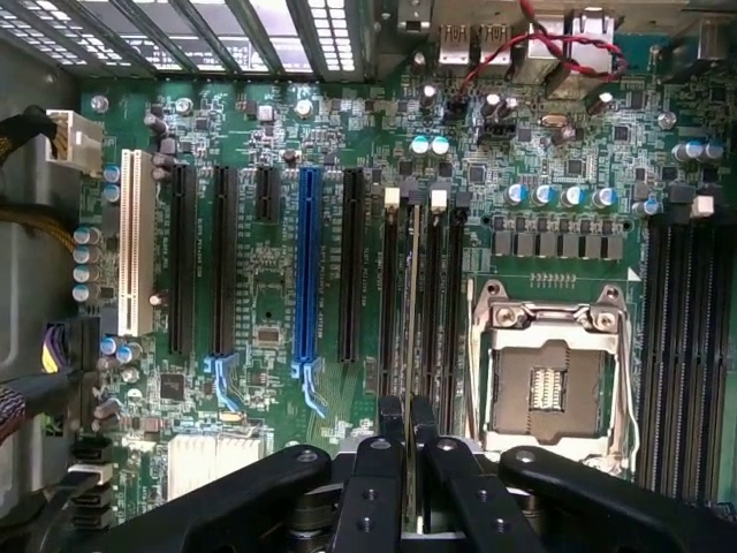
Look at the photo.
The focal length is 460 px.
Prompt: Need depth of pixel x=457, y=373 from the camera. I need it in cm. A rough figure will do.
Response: around 21cm

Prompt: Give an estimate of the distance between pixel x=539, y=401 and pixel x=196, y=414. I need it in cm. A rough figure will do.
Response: around 17cm

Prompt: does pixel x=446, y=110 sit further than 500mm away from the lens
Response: no

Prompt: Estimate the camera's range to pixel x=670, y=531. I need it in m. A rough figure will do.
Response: around 0.07m

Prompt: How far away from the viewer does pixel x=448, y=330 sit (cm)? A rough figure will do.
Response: around 21cm

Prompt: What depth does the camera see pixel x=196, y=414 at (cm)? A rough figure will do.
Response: around 22cm

